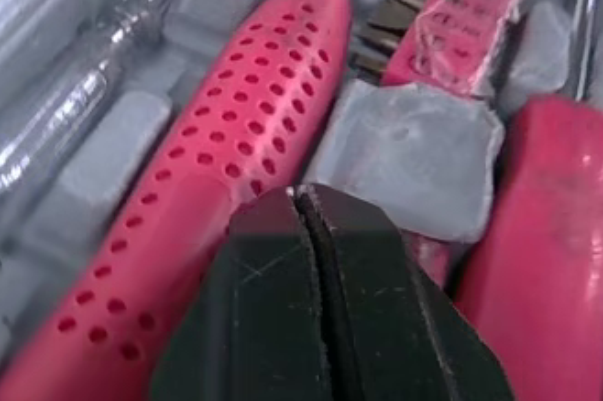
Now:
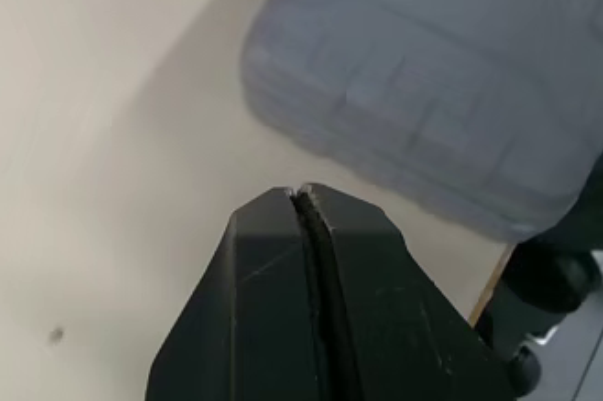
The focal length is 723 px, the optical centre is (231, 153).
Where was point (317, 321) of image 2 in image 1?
on the gripper
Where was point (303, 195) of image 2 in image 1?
on the gripper
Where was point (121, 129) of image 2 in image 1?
out of view
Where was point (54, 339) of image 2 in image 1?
out of view
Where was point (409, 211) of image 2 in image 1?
out of view
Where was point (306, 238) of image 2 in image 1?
on the gripper
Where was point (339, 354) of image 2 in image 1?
on the gripper
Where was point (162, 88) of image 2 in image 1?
out of view
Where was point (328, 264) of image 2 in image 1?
on the gripper
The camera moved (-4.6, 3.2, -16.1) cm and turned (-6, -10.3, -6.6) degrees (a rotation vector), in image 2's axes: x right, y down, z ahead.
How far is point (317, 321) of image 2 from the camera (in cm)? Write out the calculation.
Match in image 1: it moves with the camera, so can't triangulate
Estimated depth: about 6.6 cm
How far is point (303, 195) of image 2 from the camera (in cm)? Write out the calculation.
Match in image 1: it moves with the camera, so can't triangulate
Estimated depth: about 9.0 cm
